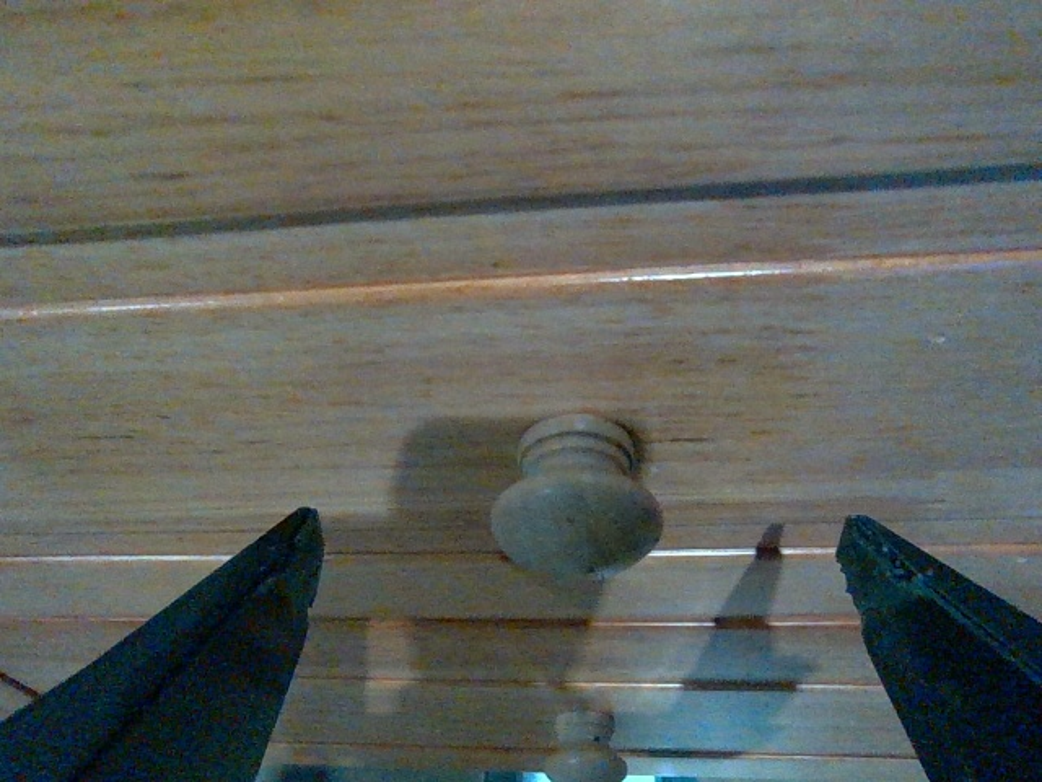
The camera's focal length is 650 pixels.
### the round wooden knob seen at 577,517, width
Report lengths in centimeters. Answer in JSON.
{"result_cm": 2}

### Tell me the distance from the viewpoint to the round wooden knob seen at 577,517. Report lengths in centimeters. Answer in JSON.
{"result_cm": 9}

